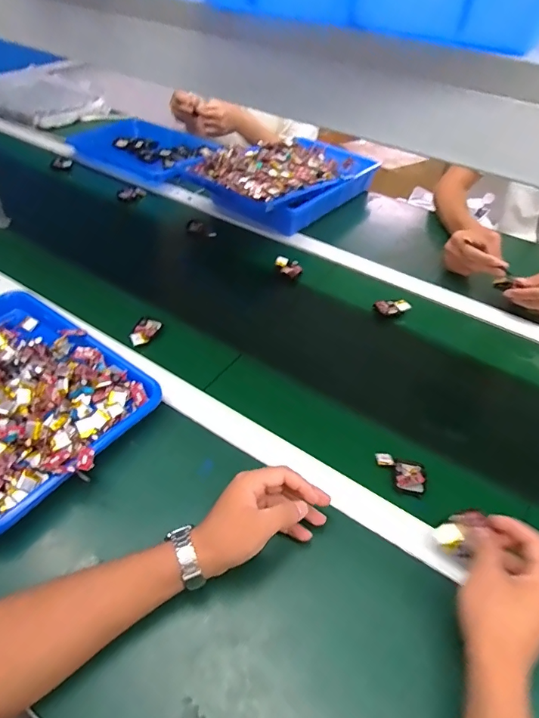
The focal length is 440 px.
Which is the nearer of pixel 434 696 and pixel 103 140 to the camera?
pixel 434 696

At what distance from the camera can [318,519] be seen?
45.6 cm

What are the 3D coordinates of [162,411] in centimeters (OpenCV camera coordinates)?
(-13.1, 6.4, 54.7)

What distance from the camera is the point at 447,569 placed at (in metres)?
0.426

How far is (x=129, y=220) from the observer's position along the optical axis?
940mm

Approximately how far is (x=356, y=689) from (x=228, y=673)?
0.111 m

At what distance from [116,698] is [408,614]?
0.265 meters

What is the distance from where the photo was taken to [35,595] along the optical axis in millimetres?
362

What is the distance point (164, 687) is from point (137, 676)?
0.079 ft

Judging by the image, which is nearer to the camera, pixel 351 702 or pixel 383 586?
pixel 351 702

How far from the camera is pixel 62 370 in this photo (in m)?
0.565

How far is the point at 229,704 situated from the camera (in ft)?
1.207

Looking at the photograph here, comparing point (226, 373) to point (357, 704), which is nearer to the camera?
point (357, 704)

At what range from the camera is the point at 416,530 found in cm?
45.0

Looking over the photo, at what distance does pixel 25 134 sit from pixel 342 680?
4.371 ft

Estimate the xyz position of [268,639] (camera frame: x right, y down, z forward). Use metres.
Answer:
(-0.001, 0.255, 0.405)

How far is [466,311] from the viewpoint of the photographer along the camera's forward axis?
745 millimetres

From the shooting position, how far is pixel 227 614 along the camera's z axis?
0.413 m

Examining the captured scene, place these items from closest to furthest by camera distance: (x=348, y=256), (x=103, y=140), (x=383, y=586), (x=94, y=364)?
(x=383, y=586) < (x=94, y=364) < (x=348, y=256) < (x=103, y=140)

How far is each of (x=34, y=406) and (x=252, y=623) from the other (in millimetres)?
345

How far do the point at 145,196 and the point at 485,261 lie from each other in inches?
27.16

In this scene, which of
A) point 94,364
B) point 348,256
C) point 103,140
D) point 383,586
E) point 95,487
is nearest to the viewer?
point 383,586

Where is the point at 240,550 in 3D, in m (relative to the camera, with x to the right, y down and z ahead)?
(-0.026, 0.171, 0.397)
